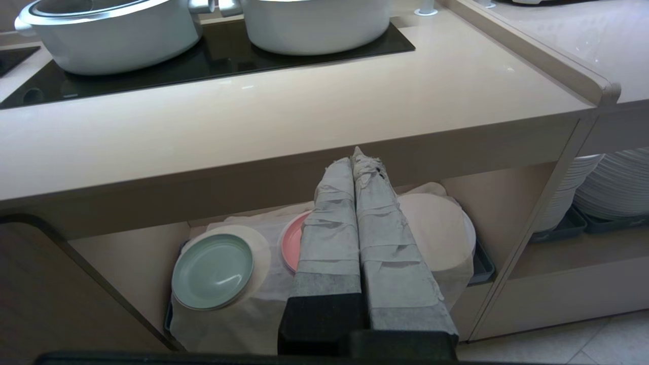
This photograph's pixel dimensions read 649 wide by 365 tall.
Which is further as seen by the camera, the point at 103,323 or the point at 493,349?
the point at 493,349

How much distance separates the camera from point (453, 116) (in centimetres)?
45.1

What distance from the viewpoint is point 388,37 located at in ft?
2.238

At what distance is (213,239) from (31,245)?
1.320ft

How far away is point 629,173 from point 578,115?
50.7 cm

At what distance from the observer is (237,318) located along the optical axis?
0.725m

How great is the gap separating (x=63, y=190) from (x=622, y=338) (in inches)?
59.92

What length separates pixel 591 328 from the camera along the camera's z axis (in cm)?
107.0

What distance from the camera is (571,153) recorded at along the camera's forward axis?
515mm

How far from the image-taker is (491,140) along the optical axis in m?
0.454

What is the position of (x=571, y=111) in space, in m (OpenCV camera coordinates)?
(0.338, -0.103, 0.442)

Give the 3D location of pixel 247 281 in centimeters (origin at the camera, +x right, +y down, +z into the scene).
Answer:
(-17.8, 21.8, 74.0)

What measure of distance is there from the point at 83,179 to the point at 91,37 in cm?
33.0

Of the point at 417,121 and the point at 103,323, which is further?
the point at 103,323

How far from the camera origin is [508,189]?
0.676 metres

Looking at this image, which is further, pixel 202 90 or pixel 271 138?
pixel 202 90

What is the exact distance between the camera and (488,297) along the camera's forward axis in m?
0.843
